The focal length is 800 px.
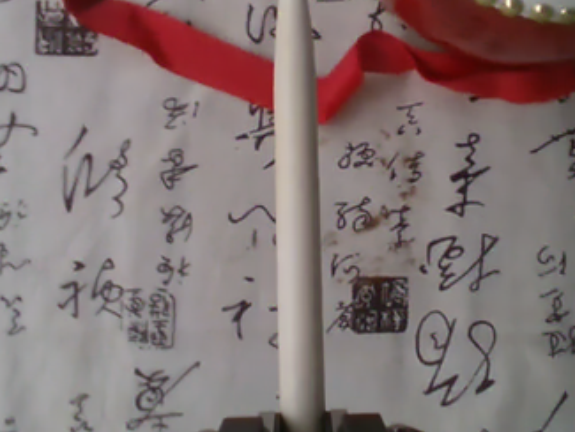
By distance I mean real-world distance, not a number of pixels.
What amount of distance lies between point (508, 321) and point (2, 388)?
27.1 cm

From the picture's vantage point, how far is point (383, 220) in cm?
43.0

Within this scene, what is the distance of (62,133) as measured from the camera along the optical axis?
42.7 cm

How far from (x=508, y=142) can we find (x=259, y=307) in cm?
16.2

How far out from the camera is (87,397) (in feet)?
1.40

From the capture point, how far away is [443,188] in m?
0.43

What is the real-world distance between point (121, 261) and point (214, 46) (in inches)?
4.88

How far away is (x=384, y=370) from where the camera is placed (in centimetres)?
43.0

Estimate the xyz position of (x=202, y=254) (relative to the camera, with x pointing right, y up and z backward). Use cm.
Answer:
(-4.5, -2.0, -42.8)

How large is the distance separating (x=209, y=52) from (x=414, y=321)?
7.13 inches

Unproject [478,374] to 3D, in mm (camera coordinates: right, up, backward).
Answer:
(103, -86, -430)

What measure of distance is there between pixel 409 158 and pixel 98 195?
0.550 ft

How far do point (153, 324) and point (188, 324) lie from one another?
0.061ft

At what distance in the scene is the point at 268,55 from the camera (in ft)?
1.40

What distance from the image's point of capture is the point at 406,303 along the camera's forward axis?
43.0 centimetres

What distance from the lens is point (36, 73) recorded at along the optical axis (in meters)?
0.43

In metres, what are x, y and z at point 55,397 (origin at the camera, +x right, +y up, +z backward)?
(-0.121, -0.095, -0.427)

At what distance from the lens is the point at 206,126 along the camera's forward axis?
42.8cm
